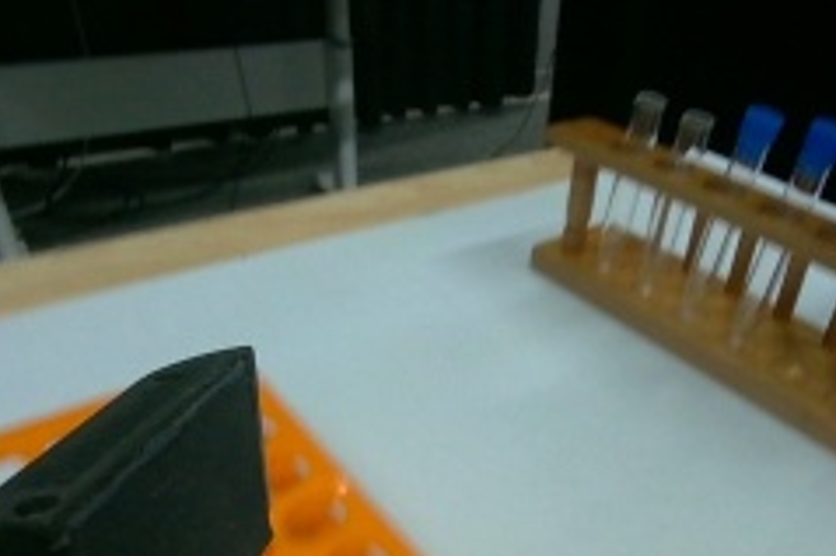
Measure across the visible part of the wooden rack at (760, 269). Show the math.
Actual size ≈ 9.0 cm
Edges: (700, 369), (800, 205)
Apparent size = sqrt((800 - 700)^2 + (369 - 205)^2) = 192 px
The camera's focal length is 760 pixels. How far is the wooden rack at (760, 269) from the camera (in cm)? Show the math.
Depth = focal length * actual size / apparent size = 760 * 9.0 / 192 = 35.6 cm
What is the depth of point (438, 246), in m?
0.464
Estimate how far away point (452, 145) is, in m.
2.384
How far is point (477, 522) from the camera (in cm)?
28.5
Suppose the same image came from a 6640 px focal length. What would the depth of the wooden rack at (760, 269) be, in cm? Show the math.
Depth = focal length * actual size / apparent size = 6640 * 9.0 / 192 = 311.2 cm
